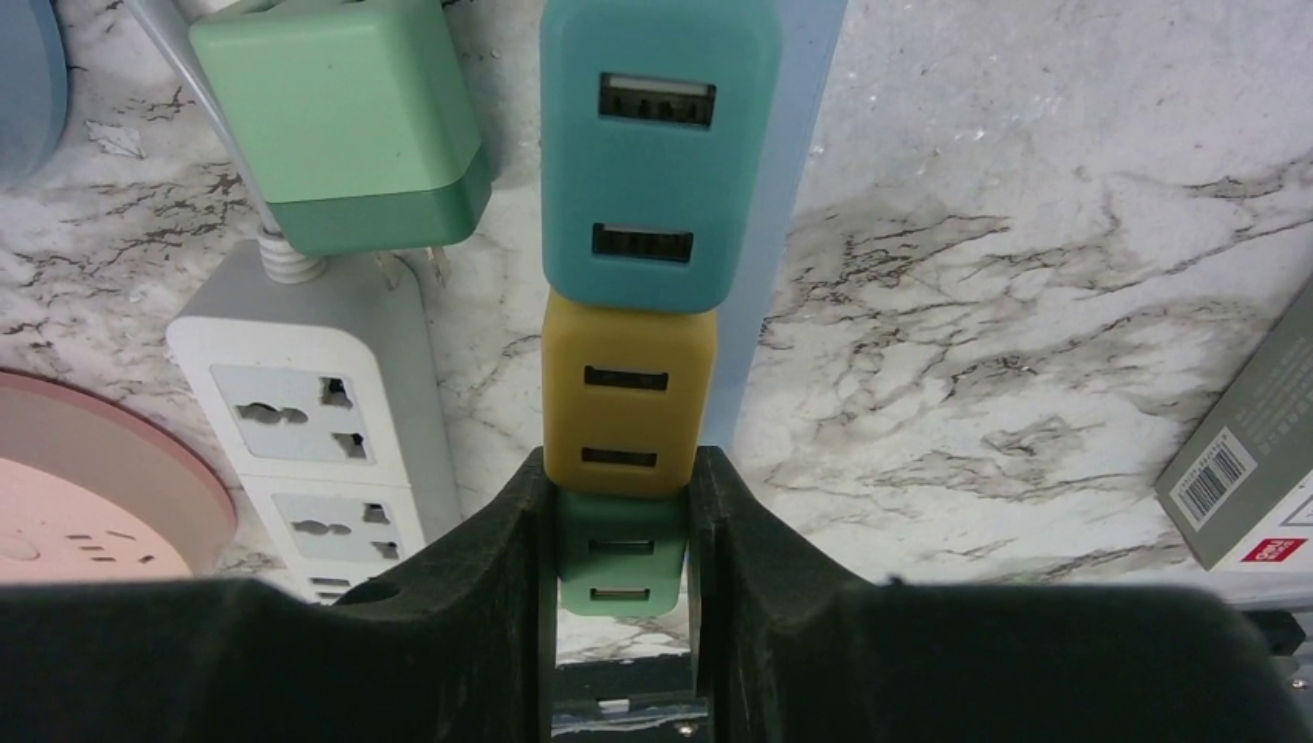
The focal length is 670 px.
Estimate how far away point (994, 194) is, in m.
0.16
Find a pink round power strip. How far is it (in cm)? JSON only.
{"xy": [116, 506], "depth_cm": 19.7}
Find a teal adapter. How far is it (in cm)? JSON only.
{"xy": [658, 68], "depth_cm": 6.9}
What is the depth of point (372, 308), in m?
0.16
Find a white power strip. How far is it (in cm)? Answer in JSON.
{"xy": [302, 356], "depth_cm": 15.4}
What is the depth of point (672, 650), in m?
0.32
